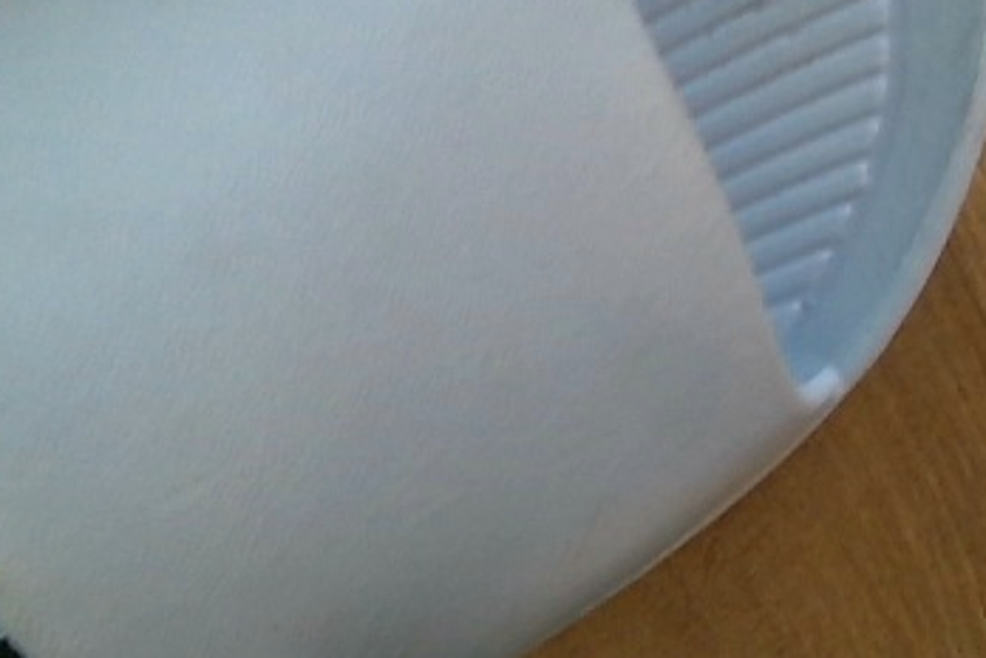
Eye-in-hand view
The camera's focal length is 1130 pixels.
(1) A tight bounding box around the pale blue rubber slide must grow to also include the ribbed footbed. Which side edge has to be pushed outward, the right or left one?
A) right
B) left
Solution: A
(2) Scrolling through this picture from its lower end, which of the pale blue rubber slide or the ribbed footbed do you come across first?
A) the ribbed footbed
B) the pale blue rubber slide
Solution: B
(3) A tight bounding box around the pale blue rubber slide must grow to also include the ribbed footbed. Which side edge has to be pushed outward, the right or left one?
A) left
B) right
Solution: B
